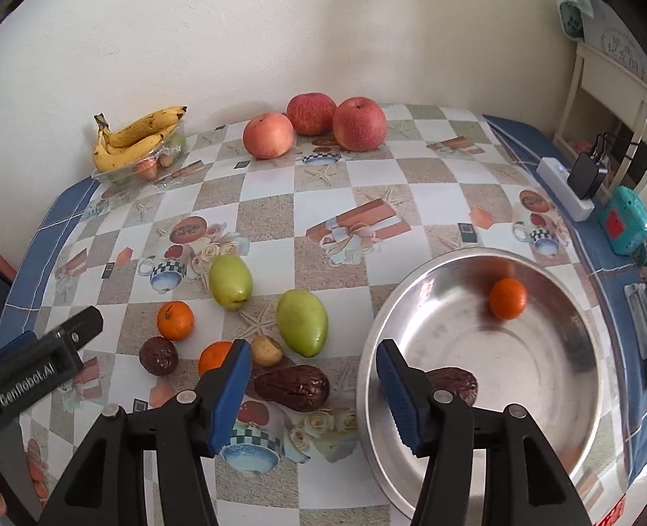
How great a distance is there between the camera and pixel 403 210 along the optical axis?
276 millimetres

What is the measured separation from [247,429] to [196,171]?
0.366 meters

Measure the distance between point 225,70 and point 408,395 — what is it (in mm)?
527

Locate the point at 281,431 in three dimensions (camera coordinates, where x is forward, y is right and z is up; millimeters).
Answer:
(172, -30, -126)

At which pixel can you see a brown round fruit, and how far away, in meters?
(158, 355), 0.183 meters

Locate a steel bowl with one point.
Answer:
[531, 369]

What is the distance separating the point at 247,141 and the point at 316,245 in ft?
0.642

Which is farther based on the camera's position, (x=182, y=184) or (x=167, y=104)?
(x=167, y=104)

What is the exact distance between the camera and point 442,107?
0.413m

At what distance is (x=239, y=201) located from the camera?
12.07 inches

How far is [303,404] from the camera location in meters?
0.162

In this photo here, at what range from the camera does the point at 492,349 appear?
0.626 feet

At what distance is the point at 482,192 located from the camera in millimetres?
283

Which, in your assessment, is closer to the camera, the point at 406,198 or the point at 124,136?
the point at 406,198

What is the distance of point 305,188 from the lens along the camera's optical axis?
0.306 metres

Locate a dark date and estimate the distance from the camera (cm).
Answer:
[456, 382], 15.4 cm

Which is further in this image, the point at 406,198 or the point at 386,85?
the point at 386,85

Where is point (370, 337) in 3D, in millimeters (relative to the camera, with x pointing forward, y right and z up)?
(179, 33, -51)

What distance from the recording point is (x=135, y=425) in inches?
2.26

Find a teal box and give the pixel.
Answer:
[624, 225]

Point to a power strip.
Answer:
(563, 187)

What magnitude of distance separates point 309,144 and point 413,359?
329 mm
